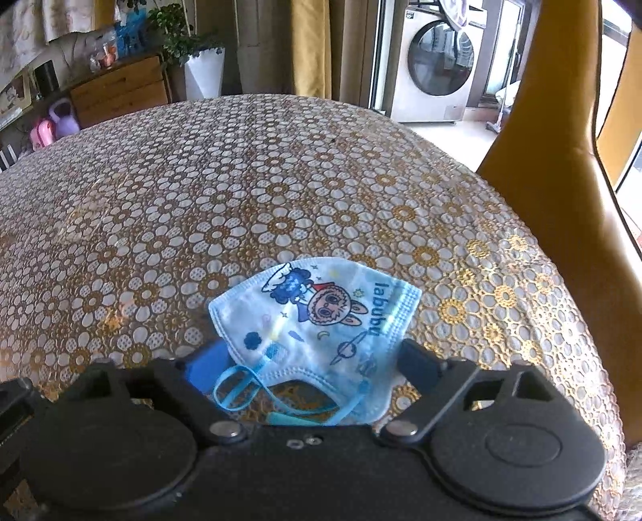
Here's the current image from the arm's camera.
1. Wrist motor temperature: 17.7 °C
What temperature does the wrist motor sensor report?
17.7 °C
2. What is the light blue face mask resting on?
The mask is resting on a table covered with a flower-patterned cloth.
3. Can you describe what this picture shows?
A black gripper is in front of a light blue children's face mask on a table with a gold and white floral cover, with a chair, a plant and a washing machine in the background.
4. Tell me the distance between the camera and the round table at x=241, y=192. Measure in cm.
about 24.2 cm
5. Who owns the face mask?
The photo can't show who owns the mask.
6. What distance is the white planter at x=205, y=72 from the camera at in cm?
about 118.2 cm
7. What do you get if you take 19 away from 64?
45
